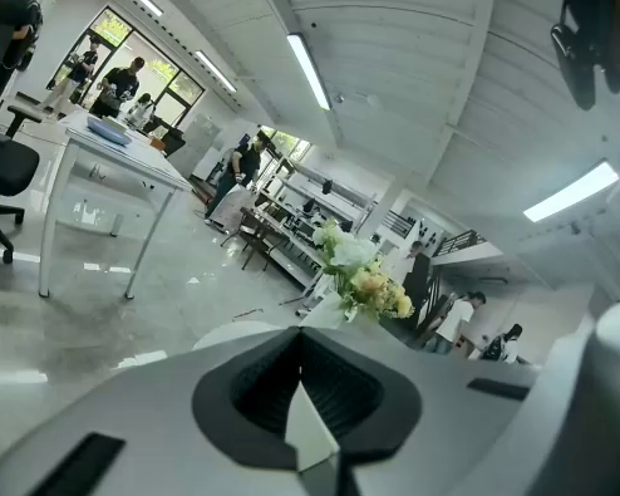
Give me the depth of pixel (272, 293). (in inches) Approximately 91.5 inches.
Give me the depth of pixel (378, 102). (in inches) Approximately 69.5 inches.
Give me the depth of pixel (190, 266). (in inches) Approximately 63.3 inches.
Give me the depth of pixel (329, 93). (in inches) Approximately 87.3 inches.
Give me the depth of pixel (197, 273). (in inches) Approximately 63.5 inches.
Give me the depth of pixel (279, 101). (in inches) Approximately 131.2 inches.
